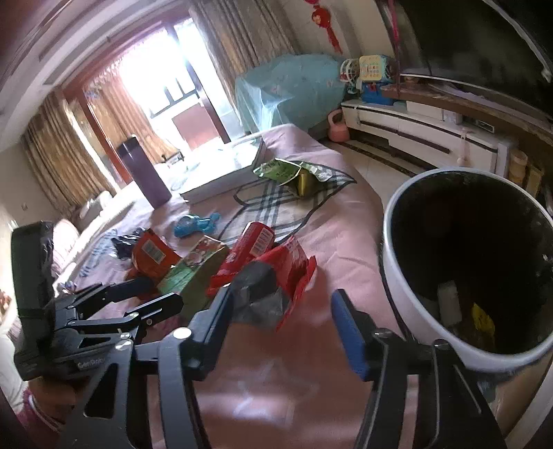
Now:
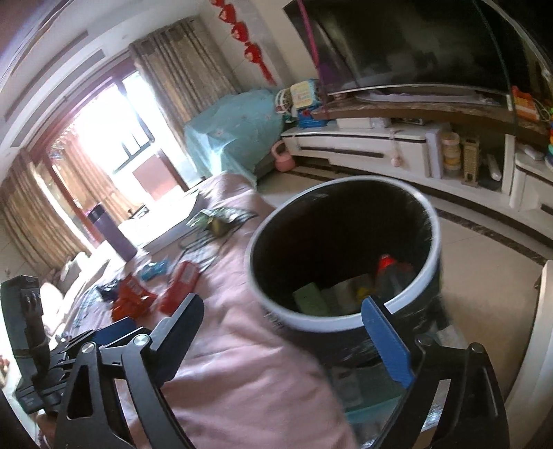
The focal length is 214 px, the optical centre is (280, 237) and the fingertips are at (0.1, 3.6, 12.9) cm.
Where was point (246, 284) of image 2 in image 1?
[375, 282]
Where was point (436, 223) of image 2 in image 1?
out of view
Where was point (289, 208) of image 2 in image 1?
[419, 185]
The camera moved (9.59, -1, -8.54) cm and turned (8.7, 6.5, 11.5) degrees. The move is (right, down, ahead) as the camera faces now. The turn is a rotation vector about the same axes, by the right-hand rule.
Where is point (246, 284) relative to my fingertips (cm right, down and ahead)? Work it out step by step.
In image 1: (375, 282)
Lens distortion: small
Without the rotation = (375, 282) rotated by (-8.7, -6.5, -11.5) degrees = (360, 297)
Parallax in x = 360 - 246 = 114 px
Pixels from centre = 360 - 280 = 80 px
Depth = (focal length * move right - pixels from centre * move ahead) / parallax = (214 * 9.59 - 80 * (-8.54)) / 114 = (2052.26 - (-683.2)) / 114 = 2735.46 / 114 = 24.0 cm
Right of the camera = (x - centre x) * depth / focal length = (246 - 280) * 24.0 / 214 = -3.8 cm
Down from the camera = (y - centre y) * depth / focal length = (284 - 237) * 24.0 / 214 = 5.3 cm
From the fingertips = (right, down, depth) - fingertips = (-3.8, 5.3, 24.0) - (0.1, 3.6, 12.9) = (-3.9, 1.7, 11.1) cm
If I closed now, would that point be between the fingertips? no
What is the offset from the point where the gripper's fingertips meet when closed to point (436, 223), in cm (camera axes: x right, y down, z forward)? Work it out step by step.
In image 1: out of view, so can't triangulate
Estimated depth ≈ 15.2 cm
Right of the camera ≈ 13.7 cm
Down from the camera ≈ -1.2 cm
From the fingertips = (right, down, depth) - fingertips = (13.7, -1.2, 15.2) - (0.1, 3.6, 12.9) = (13.6, -4.8, 2.3) cm
If I closed now, would that point be between the fingertips? no
